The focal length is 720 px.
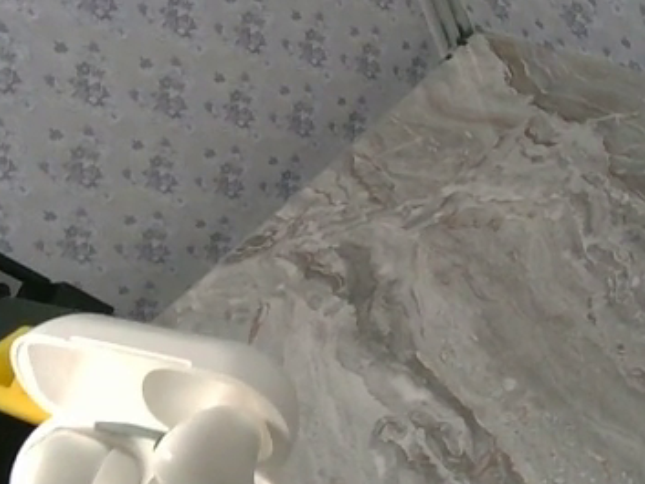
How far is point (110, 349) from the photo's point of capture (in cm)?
12.7

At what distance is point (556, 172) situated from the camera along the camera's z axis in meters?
0.66

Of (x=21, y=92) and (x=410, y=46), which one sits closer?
(x=21, y=92)

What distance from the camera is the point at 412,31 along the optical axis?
2.952 feet

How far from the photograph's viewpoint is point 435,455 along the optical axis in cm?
53.6

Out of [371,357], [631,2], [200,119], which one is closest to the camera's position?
[371,357]

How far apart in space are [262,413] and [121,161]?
67.3 centimetres

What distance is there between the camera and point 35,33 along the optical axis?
0.66m

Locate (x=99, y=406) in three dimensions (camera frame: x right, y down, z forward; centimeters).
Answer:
(-4.1, 3.0, 13.2)

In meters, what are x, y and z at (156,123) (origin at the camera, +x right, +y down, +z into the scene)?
(-0.178, -0.127, 0.759)

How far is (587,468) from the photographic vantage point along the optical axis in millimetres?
481

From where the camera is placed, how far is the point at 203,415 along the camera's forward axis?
12.2cm

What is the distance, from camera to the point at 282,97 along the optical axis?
833 mm

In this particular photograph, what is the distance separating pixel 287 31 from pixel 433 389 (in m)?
0.44

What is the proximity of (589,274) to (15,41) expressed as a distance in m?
0.55

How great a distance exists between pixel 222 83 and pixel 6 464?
0.64 m

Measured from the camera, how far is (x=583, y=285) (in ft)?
1.88

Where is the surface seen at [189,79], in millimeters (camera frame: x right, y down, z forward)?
(-144, -175, 761)

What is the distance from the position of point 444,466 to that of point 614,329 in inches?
6.40

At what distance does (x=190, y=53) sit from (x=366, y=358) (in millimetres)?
371

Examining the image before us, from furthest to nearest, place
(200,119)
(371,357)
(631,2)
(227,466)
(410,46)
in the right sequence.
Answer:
(410,46)
(200,119)
(631,2)
(371,357)
(227,466)

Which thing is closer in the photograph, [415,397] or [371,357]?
[415,397]
